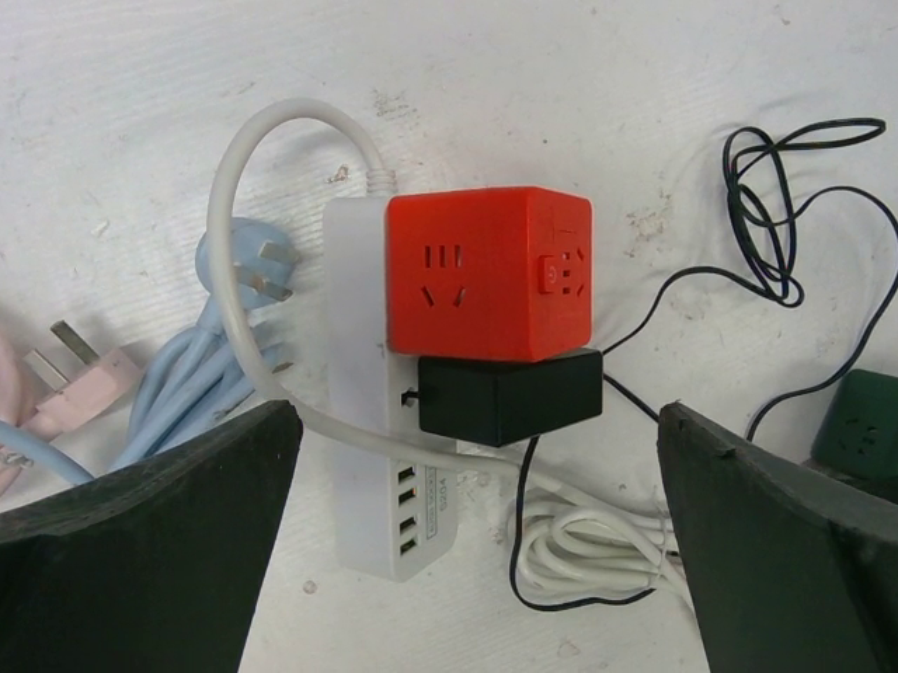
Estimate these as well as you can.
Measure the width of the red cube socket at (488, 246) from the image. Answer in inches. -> around 3.1 in
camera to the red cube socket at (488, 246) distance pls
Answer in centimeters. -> around 20.6 cm
